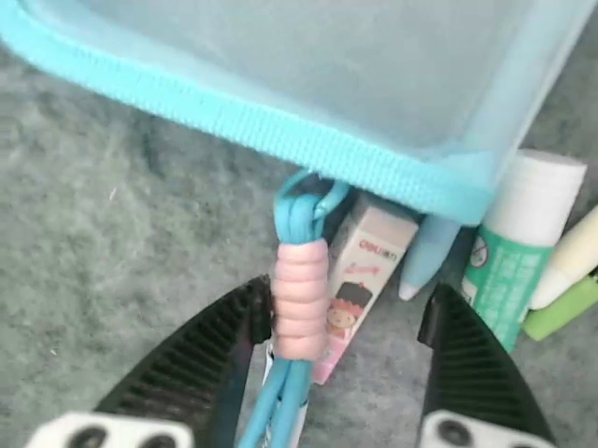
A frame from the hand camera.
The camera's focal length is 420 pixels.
The range from the camera to the small boxy eraser at (360, 271) is 130 millimetres.
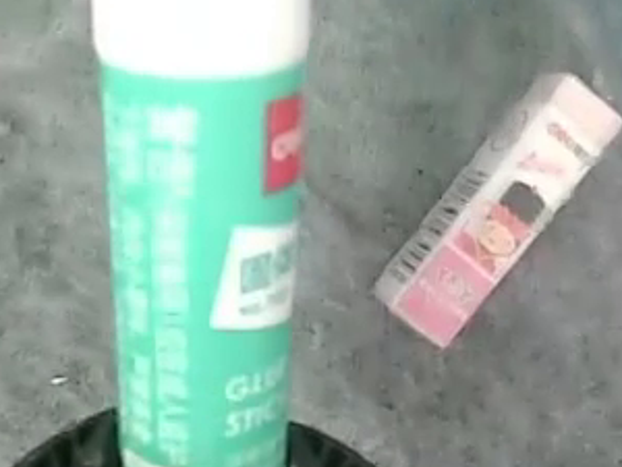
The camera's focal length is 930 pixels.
The range from the camera to the pink eraser at (498, 212) is 191 millimetres.
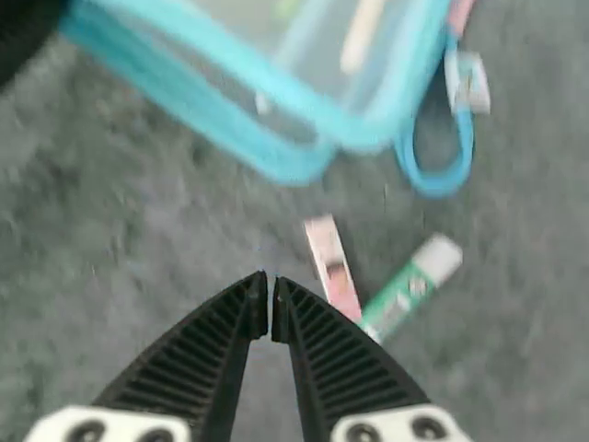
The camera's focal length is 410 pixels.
The range from the camera to the pink eraser at (329, 267) is 217 millimetres.
